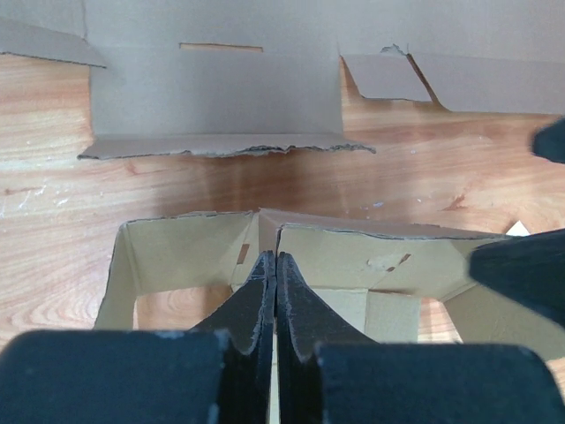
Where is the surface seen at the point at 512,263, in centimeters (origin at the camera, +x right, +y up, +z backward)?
(6.8, -1.5, -11.3)

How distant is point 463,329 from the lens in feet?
0.952

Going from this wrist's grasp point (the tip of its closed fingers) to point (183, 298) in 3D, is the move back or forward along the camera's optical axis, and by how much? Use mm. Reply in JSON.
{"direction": "forward", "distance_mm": 117}

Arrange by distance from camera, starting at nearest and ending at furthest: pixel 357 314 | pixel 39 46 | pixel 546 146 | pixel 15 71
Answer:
pixel 546 146 < pixel 39 46 < pixel 15 71 < pixel 357 314

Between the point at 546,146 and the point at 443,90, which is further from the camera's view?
the point at 443,90

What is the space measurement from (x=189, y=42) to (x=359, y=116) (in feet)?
0.452

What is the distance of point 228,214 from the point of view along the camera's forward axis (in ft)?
0.599

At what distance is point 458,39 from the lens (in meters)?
0.323

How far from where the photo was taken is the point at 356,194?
0.987ft

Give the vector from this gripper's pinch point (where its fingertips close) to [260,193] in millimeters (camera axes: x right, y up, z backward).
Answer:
(-13, 32, -132)

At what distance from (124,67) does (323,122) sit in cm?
14.5

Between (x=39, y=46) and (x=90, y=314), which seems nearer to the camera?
(x=39, y=46)

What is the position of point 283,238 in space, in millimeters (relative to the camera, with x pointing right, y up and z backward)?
(1, -10, -150)

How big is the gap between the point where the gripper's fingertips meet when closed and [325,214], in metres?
0.150

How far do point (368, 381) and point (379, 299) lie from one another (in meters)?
0.281

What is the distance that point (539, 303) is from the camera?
0.117 metres

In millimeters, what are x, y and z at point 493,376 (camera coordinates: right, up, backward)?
(17, -14, -31)

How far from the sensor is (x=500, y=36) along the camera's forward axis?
33.4 centimetres

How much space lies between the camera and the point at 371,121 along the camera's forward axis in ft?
0.999

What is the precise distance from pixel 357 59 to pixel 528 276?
22.8 cm

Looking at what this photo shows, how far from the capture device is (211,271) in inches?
9.67

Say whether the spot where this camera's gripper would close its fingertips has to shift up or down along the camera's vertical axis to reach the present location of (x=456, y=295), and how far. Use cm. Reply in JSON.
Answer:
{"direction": "down", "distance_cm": 4.7}

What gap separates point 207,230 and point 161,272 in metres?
0.061

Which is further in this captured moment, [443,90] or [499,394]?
[443,90]

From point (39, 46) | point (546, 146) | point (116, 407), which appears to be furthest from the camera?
point (39, 46)

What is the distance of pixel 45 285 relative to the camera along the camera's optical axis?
0.243 metres

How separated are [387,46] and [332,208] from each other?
0.452 ft
